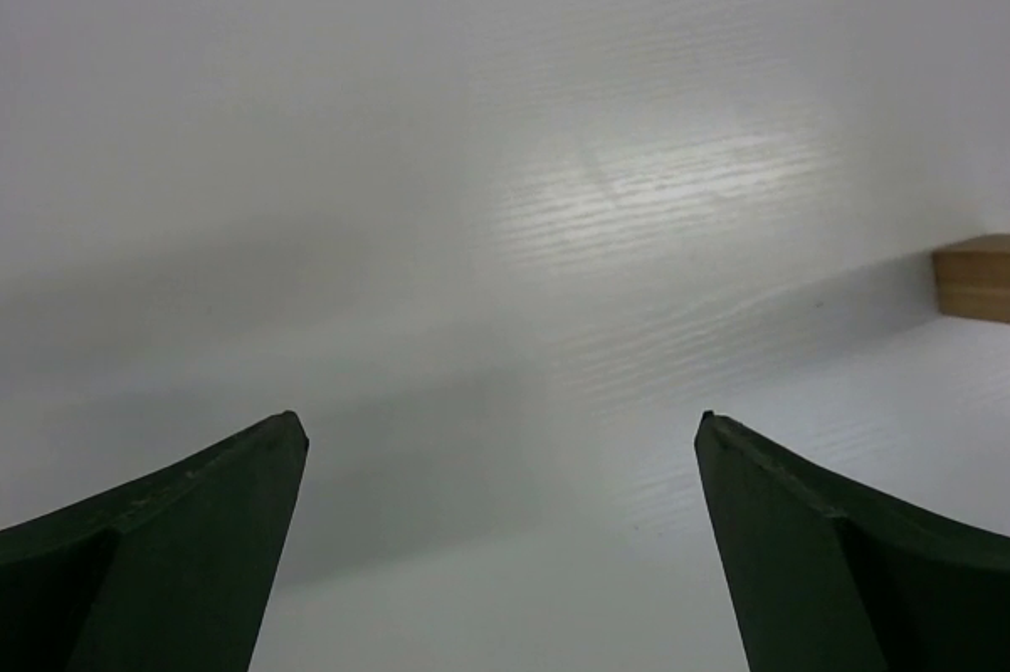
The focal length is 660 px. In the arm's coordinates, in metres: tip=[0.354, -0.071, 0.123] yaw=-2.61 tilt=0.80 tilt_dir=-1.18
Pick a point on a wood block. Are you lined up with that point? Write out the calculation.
Wood block: at (1000, 279)
Where the gripper would land, going straight down: (470, 370)
Gap right in the picture ≈ 0.204 m
Gap up in the picture ≈ 0.033 m
Picture right, in the arm's axes = (cos(yaw), sin(yaw)) = (cos(-2.61), sin(-2.61)) = (-0.862, -0.507)
Picture up, in the arm's axes = (-sin(yaw), cos(yaw)) = (0.507, -0.862)
Move = gap right × picture right + gap up × picture up = 0.204 × (-0.862, -0.507) + 0.033 × (0.507, -0.862) = (-0.159, -0.132) m
Goal = tip + move = (0.354, -0.071) + (-0.159, -0.132) = (0.195, -0.203) m
Distance to move = √((-0.159)² + (-0.132)²) = 0.207 m
Lined up (within 0.02 m)? 0.207 ≥ 0.02, so no
